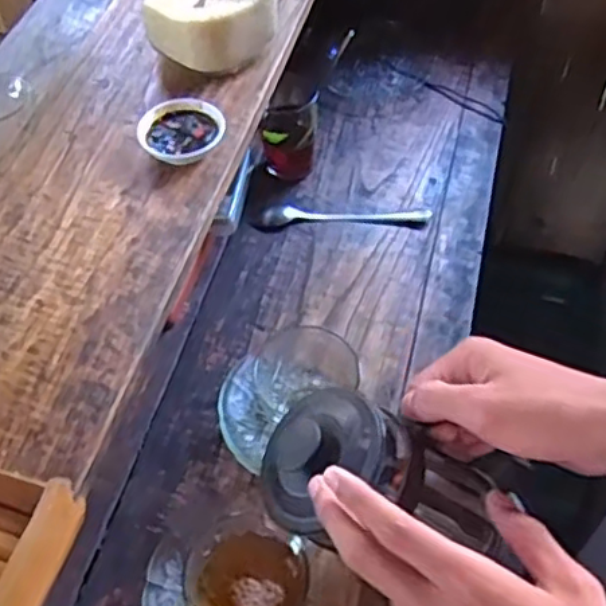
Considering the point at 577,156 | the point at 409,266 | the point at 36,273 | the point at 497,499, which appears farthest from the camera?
the point at 577,156

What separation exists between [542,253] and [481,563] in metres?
1.272

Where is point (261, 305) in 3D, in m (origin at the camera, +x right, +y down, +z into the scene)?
(-0.039, 0.002, 0.715)

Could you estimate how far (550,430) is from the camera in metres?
0.411

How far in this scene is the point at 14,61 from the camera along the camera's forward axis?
0.987 metres

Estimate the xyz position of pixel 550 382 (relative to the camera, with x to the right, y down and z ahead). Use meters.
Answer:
(0.130, 0.041, 0.421)

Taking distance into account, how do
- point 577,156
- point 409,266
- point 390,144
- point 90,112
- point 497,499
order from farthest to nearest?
point 577,156 > point 390,144 > point 409,266 > point 90,112 > point 497,499

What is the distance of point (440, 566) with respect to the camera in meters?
0.368

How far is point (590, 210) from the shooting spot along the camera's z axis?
4.705ft

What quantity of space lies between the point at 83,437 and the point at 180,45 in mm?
360

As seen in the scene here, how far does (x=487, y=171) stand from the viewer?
31.96 inches

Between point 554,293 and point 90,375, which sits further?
point 554,293

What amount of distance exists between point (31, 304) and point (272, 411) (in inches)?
8.35

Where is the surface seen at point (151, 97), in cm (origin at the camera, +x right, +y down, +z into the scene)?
(-13.7, -18.6, 67.6)

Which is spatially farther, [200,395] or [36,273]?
[200,395]

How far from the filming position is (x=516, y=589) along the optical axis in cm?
36.2

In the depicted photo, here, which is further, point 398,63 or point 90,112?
point 398,63

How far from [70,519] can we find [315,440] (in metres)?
0.140

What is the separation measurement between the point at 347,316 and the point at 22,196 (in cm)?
30.4

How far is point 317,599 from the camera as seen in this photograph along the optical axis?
544 millimetres

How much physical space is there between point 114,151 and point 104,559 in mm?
327

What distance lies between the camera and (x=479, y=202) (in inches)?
31.21

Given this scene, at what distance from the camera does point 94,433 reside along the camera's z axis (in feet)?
1.556
